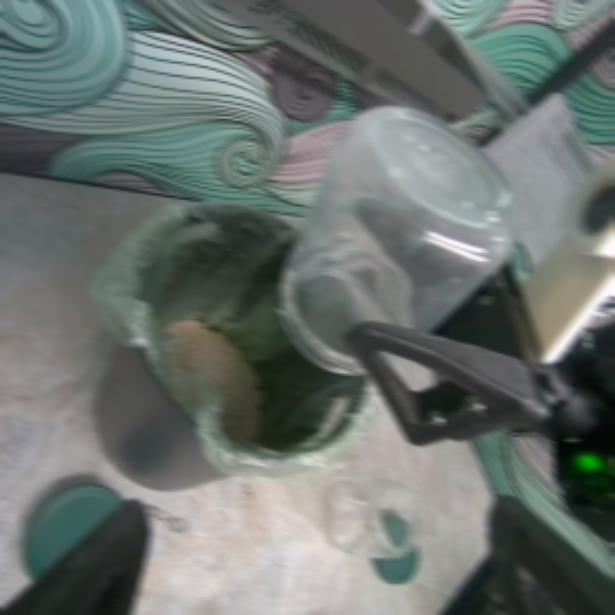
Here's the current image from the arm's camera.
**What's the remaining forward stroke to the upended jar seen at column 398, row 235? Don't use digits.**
Six centimetres.

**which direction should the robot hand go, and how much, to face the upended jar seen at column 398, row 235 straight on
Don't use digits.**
Three centimetres to the right, six centimetres up.

